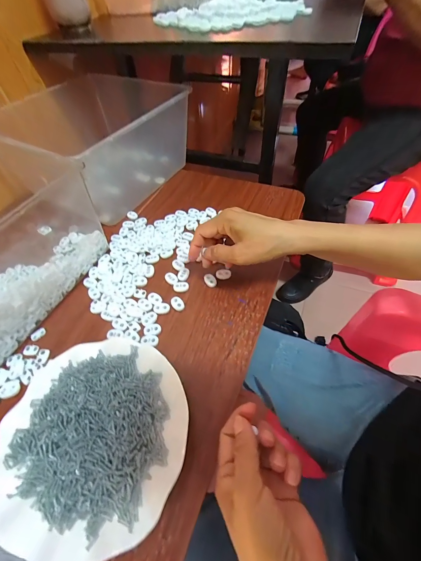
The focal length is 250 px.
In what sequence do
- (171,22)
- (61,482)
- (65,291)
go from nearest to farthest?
(61,482) → (65,291) → (171,22)

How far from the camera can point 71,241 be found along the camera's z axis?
0.433 m

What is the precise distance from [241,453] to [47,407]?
0.683 ft

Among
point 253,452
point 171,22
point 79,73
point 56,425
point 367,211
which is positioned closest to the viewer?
point 253,452

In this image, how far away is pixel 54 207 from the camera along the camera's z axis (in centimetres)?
48.8

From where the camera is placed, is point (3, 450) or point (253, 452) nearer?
point (253, 452)

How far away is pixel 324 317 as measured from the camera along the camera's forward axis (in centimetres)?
86.8

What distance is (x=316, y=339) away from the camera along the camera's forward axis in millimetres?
839

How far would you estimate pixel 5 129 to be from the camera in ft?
1.683

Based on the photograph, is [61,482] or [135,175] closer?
[61,482]

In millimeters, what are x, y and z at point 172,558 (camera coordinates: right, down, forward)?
(-33, 240, 219)

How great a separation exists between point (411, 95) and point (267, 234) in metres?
0.608

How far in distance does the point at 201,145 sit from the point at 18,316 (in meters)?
1.569

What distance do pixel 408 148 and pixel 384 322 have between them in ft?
1.455

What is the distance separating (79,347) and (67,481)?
0.426 feet

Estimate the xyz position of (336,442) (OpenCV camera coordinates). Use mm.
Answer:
(178, 230, 359)

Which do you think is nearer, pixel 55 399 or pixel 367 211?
pixel 55 399

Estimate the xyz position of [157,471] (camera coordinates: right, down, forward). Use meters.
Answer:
(-0.049, 0.175, 0.231)

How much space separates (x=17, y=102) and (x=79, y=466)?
64.9 cm

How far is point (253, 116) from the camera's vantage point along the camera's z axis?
156.8 cm

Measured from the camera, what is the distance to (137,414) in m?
0.265

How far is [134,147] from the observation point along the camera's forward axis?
60.3 centimetres

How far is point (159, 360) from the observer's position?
294 millimetres
